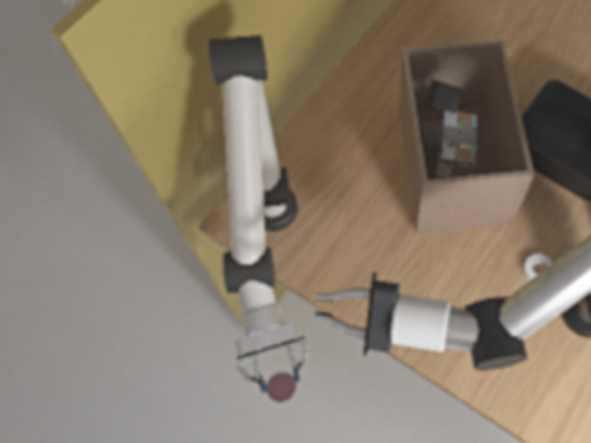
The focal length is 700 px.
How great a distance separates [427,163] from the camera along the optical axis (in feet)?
4.826

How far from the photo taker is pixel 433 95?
4.249ft

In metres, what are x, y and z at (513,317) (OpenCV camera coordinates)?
(0.305, 0.135, 0.951)

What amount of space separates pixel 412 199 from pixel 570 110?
1.393ft

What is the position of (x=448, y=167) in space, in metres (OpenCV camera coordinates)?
(0.290, -0.103, 1.305)

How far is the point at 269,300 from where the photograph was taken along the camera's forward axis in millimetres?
1236

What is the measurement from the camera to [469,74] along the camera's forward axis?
1.409m

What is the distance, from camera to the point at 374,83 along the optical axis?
157.0 centimetres

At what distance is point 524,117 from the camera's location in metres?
1.429

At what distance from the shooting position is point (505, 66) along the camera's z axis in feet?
4.252

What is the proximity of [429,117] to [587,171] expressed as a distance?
0.364 meters

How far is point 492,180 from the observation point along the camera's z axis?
1.209 metres

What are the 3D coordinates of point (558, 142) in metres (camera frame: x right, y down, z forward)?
(0.570, -0.173, 1.459)

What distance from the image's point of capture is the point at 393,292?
39.34 inches
